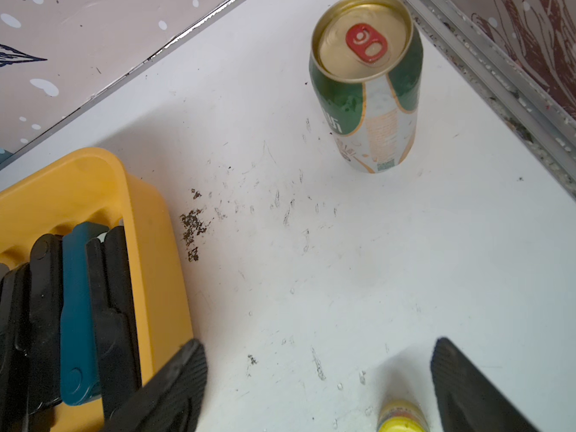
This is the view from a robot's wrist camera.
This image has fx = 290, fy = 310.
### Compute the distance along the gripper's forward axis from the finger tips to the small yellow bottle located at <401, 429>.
The small yellow bottle located at <401, 429>: 29mm.

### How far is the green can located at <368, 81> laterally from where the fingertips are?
My estimate is 24mm right.

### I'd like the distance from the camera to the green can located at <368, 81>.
The depth is 146mm.

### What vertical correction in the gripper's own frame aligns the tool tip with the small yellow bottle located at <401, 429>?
Go 103mm down.

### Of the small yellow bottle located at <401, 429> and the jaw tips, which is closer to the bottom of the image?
The small yellow bottle located at <401, 429> is nearer the bottom of the image than the jaw tips.

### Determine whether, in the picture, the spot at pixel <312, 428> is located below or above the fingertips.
The spot at pixel <312, 428> appears below the fingertips in the picture.

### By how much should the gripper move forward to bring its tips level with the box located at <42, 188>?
It's 162mm.

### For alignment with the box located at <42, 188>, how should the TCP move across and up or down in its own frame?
You'd move 245mm left and 26mm down.

